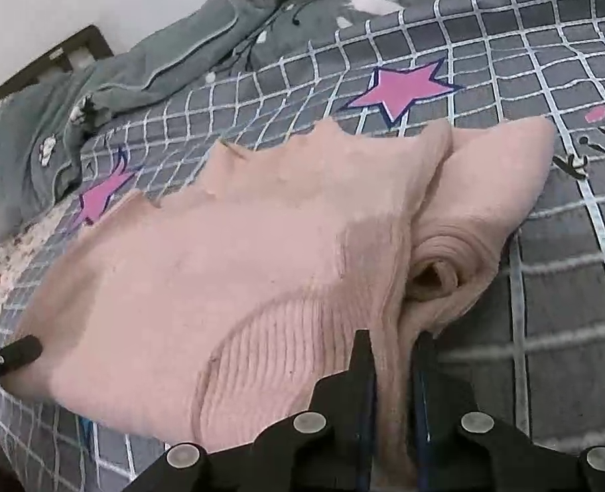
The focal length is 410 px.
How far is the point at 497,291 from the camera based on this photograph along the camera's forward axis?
155mm

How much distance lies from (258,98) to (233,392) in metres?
0.468

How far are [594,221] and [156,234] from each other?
0.257 m

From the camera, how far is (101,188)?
1.999ft

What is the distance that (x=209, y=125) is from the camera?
0.565 metres

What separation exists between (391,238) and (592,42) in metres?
0.363

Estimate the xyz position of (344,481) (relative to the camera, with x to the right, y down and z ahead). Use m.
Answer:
(0.006, 0.043, 0.066)

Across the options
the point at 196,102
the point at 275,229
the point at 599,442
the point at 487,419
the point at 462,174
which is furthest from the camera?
the point at 196,102

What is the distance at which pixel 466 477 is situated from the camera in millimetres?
63

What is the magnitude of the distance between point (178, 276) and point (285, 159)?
14.6 centimetres

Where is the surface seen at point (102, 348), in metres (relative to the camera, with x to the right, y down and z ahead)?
(-0.113, 0.055, 0.202)

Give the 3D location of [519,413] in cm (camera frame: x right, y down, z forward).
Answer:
(7.2, 5.9, 11.8)

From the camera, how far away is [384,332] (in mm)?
112

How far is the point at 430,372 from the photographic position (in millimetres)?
93

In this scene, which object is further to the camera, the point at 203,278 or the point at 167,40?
the point at 167,40

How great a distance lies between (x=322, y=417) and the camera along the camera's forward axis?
8.0cm

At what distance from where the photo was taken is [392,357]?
0.107 metres

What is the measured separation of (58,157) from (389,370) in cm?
89.1

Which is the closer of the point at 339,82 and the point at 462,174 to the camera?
the point at 462,174

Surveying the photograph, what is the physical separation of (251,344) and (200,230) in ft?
0.346

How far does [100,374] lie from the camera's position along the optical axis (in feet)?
0.622

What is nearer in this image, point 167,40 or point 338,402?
point 338,402

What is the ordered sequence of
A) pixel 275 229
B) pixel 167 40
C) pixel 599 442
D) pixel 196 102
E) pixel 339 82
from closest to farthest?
1. pixel 599 442
2. pixel 275 229
3. pixel 339 82
4. pixel 196 102
5. pixel 167 40
